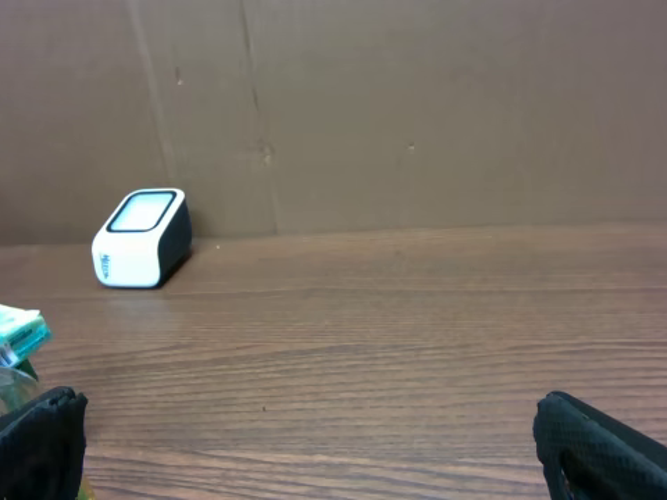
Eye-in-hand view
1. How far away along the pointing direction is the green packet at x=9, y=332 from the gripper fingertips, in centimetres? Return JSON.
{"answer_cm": 16.1}
